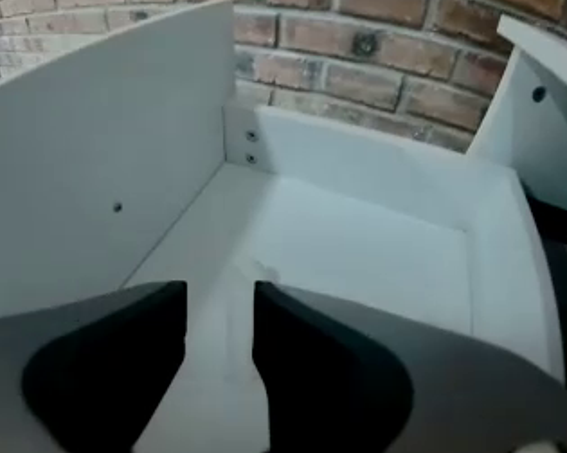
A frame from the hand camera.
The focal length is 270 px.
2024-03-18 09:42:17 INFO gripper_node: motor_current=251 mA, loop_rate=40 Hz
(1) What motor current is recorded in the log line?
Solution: The recorded motor current is 251 mA.
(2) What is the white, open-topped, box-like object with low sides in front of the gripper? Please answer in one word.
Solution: Drawer
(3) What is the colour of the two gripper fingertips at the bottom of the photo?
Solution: Black
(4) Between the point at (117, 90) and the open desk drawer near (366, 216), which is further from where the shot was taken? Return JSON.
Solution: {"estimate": "open desk drawer near (366, 216)"}
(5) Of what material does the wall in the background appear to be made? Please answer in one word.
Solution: Brick
